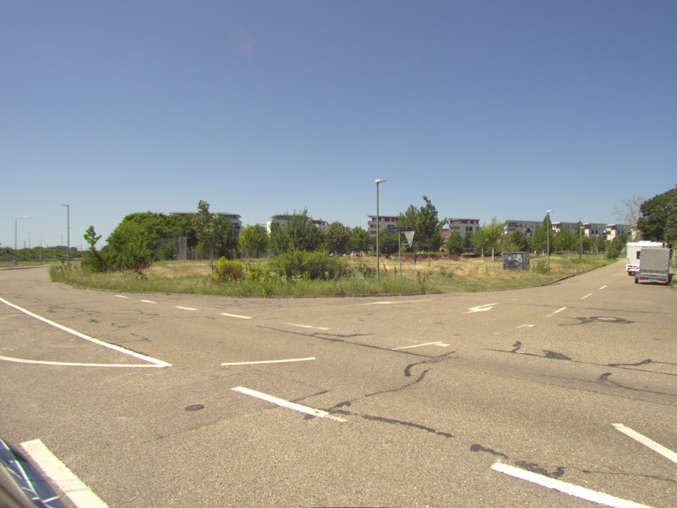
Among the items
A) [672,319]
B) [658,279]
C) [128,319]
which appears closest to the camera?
[672,319]

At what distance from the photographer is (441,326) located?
10160mm

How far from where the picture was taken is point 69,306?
628 inches

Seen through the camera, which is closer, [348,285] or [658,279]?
[348,285]

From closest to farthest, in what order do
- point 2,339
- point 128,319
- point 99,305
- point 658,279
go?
point 2,339
point 128,319
point 99,305
point 658,279

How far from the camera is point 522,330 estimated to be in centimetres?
909

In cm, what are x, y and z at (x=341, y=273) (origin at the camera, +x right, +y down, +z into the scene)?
(14, 89, 2026)

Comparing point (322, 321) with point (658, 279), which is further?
point (658, 279)

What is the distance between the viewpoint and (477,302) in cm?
1613

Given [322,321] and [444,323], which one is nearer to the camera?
[444,323]

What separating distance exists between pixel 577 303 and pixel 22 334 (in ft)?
53.3

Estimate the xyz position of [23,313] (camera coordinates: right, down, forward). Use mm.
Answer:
(-9901, 1816, 13605)

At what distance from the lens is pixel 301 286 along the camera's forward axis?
1890 centimetres

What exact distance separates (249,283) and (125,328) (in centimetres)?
901

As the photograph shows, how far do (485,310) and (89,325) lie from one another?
11246 millimetres

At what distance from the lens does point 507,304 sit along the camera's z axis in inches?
595

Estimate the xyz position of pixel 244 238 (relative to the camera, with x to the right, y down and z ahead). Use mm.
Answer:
(-16723, -2757, 76192)

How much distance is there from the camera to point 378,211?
66.4 feet

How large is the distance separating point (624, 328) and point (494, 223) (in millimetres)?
56252

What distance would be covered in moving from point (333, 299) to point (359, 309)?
12.9 feet

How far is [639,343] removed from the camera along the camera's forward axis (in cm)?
773

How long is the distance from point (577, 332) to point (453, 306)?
19.2 feet

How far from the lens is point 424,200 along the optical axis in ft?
129
